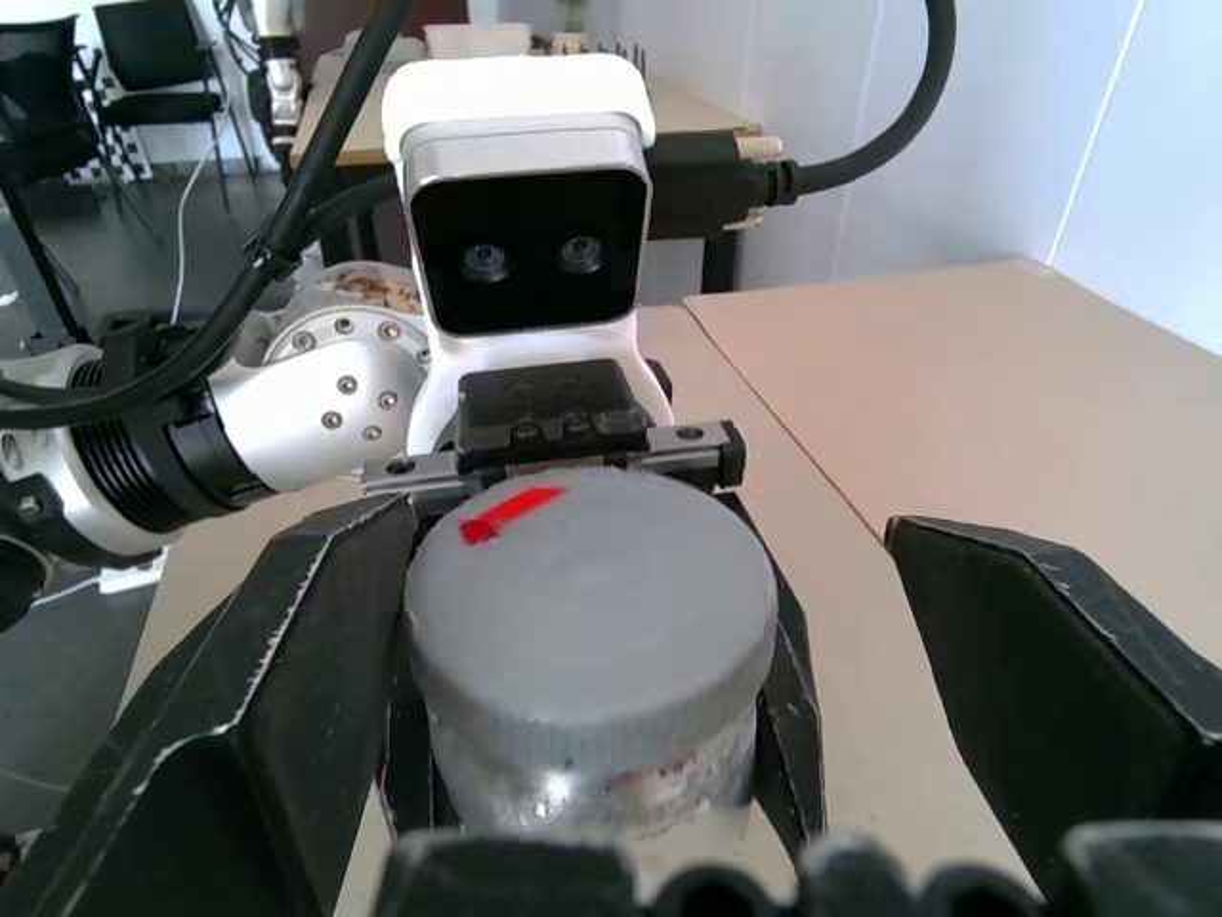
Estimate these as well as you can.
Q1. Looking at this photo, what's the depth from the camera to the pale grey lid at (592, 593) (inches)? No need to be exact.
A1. About 4in.

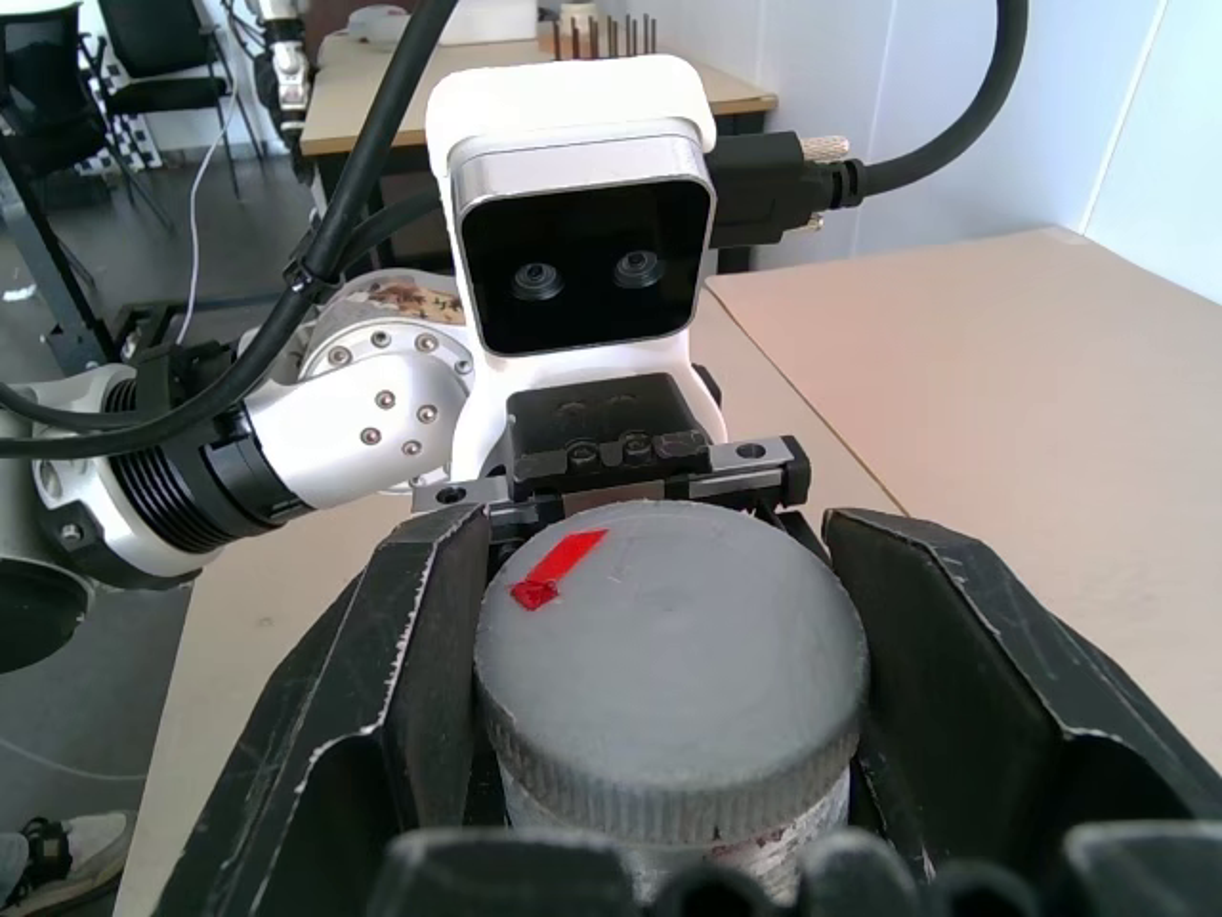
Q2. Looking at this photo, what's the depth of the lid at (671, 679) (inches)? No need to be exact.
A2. About 3in.

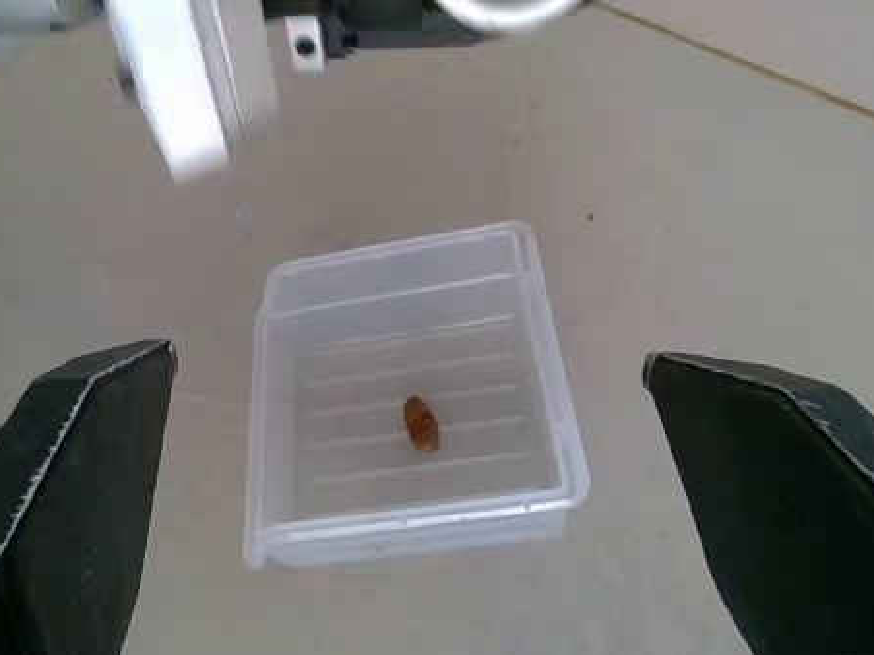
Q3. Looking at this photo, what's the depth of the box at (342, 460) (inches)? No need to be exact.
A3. About 11in.

